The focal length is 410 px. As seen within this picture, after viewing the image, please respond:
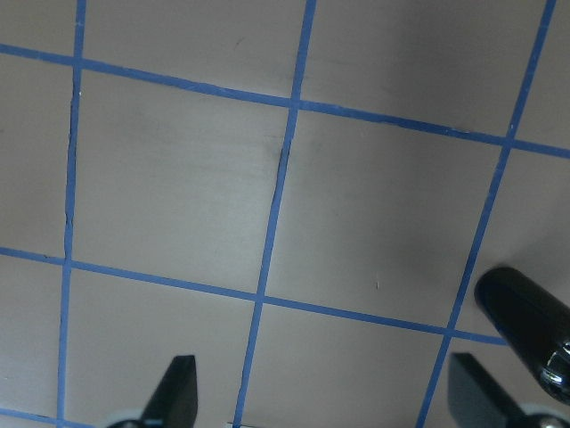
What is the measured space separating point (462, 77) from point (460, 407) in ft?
1.288

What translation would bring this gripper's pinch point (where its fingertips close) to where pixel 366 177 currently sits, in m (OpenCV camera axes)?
(0.077, -0.099, 0.310)

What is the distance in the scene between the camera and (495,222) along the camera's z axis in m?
0.479

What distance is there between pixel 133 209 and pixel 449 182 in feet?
1.210

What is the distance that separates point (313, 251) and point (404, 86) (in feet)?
0.696

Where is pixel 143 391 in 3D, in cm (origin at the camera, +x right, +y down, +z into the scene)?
(-19.4, 23.9, 55.0)

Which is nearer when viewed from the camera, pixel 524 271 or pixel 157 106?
pixel 157 106

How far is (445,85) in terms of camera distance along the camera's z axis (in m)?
0.443

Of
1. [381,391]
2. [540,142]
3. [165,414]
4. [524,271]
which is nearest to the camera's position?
[165,414]

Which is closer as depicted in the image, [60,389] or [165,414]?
[165,414]

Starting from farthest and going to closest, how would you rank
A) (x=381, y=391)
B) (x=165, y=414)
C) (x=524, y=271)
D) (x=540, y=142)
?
(x=381, y=391) → (x=524, y=271) → (x=540, y=142) → (x=165, y=414)

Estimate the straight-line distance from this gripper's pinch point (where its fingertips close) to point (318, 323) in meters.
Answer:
0.366

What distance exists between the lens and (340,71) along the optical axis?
44.3 centimetres

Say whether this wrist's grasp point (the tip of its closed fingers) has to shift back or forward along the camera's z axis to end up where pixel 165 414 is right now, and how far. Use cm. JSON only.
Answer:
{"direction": "back", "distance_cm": 5.0}

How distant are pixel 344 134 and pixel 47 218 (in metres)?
0.366

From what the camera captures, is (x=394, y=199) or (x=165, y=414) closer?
(x=165, y=414)

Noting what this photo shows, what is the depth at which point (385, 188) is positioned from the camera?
1.551ft

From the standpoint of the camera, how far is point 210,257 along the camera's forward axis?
500 millimetres

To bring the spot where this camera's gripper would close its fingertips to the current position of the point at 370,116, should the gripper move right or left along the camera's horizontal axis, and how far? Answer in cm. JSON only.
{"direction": "right", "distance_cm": 7.8}

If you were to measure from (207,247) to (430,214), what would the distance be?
267 mm

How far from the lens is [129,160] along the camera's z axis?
0.474 m

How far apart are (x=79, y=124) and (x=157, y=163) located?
0.096 m

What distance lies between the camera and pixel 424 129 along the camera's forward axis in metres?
0.455

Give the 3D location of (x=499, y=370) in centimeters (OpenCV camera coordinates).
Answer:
(26.9, 20.1, 52.6)

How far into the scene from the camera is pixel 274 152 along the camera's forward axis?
466mm

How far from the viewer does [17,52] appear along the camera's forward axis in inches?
17.67

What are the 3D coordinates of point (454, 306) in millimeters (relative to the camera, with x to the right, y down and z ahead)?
(204, 114, 506)
